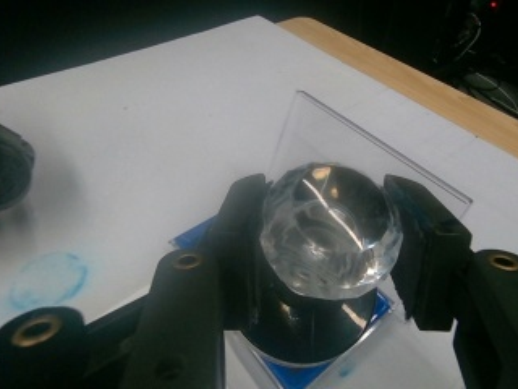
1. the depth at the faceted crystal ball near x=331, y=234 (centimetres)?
About 8.7 cm.
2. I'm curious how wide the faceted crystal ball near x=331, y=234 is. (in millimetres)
Around 35 mm, I'd say.
